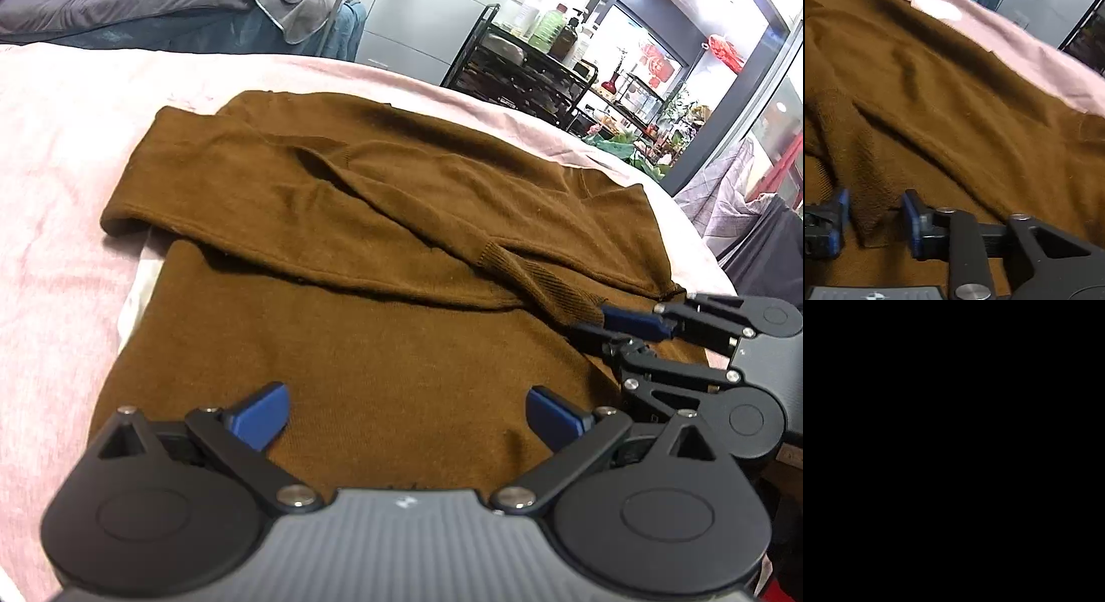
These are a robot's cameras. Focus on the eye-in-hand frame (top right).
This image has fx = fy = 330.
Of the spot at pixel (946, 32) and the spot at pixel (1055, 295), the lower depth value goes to the spot at pixel (1055, 295).
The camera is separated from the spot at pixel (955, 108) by two hundred sixty-one millimetres.
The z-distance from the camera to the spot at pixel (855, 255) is one hundred fifty millimetres.
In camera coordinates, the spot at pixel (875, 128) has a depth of two hundred fifteen millimetres.
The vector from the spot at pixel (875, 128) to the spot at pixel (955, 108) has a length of seventy-two millimetres.
